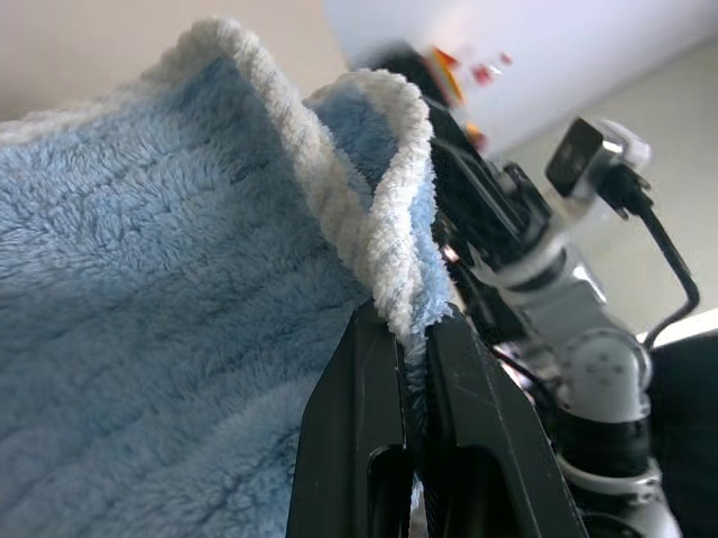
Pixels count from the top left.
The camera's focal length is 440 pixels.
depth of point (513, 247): 24.2 cm
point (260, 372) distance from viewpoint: 10.9 cm
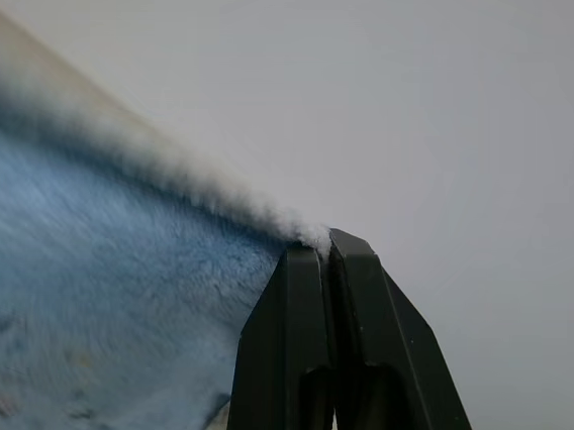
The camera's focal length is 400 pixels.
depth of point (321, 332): 7.4 cm
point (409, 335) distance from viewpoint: 6.7 cm
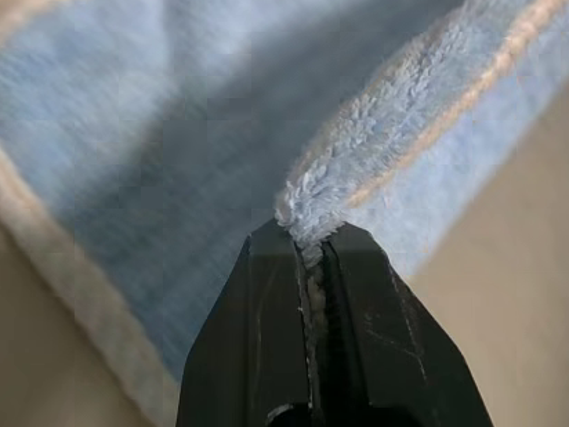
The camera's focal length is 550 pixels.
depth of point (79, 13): 14.3 cm
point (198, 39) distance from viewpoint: 15.5 cm
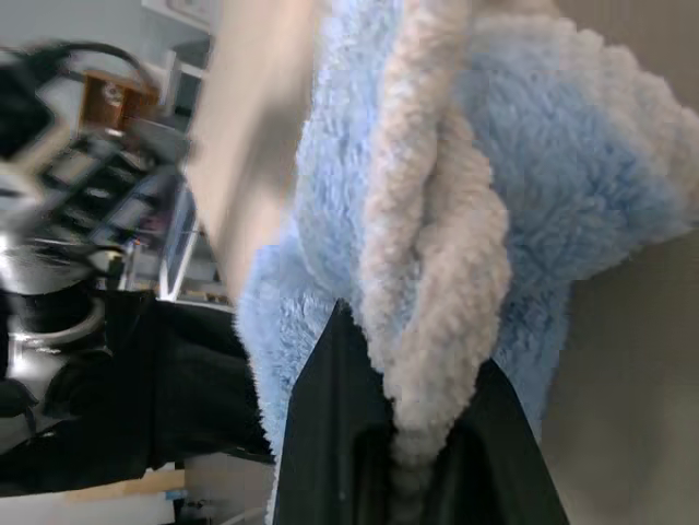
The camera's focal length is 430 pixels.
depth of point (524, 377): 8.4 cm
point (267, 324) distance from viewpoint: 10.3 cm
